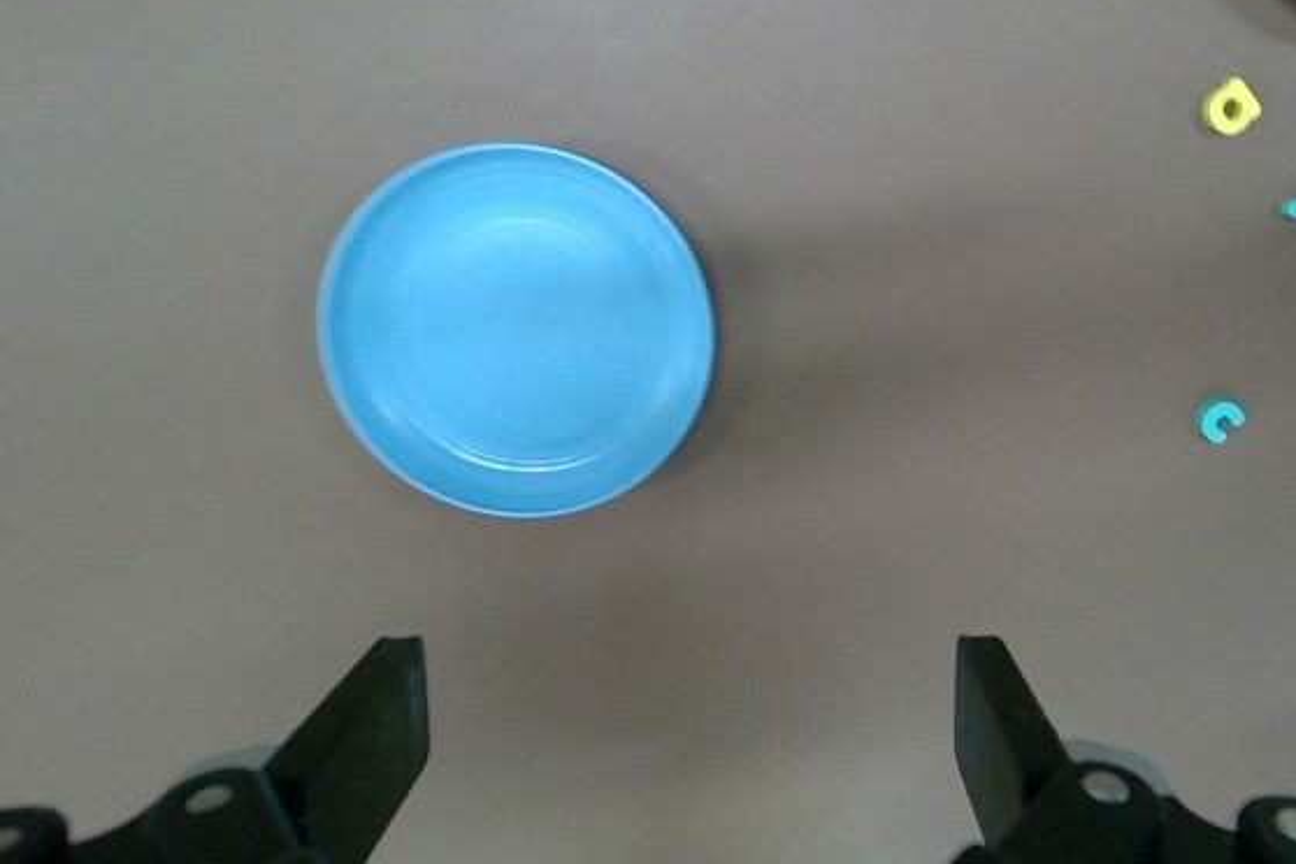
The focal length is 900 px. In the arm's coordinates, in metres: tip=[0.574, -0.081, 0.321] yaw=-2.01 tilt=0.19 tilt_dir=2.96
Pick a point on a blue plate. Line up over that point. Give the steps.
Blue plate: at (519, 340)
Going straight down, the gripper lands at: (700, 282)
Error right in the image ≈ -0.097 m
Error up in the image ≈ -0.033 m
Image right, in the arm's axes = (cos(yaw), sin(yaw)) = (cos(-2.01), sin(-2.01)) = (-0.425, -0.905)
Image up, in the arm's axes = (-sin(yaw), cos(yaw)) = (0.905, -0.425)
Move = error right × image right + error up × image up = -0.097 × (-0.425, -0.905) + (-0.033) × (0.905, -0.425) = (0.011, 0.102) m
Goal = tip + move = (0.574, -0.081) + (0.011, 0.102) = (0.585, 0.021) m
Length of the move = √(0.011² + 0.102²) = 0.103 m
Lined up to begin with (within 0.02 m)? 0.103 ≥ 0.02, so no
